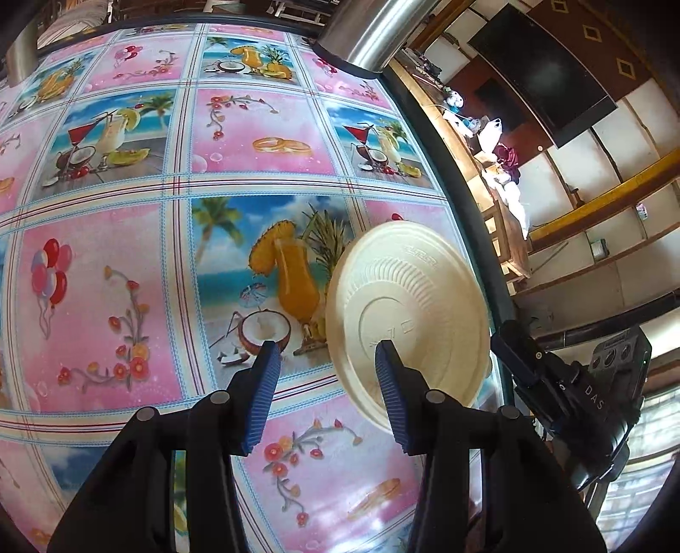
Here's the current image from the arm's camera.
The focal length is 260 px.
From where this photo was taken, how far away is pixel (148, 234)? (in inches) In camera coordinates, pixel (148, 234) has a depth of 5.4 inches.
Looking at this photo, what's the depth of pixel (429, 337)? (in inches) The depth of pixel (429, 337) is 8.1 inches.
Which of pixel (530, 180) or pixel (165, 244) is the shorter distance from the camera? In this photo, of pixel (530, 180) and pixel (165, 244), the one closer to the camera is pixel (165, 244).
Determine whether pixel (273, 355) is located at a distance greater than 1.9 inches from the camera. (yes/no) yes
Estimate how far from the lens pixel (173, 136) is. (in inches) The distance from the camera to pixel (173, 136) is 6.4 inches.
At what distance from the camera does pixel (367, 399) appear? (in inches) From the lens, pixel (367, 399) is about 4.8 inches away.
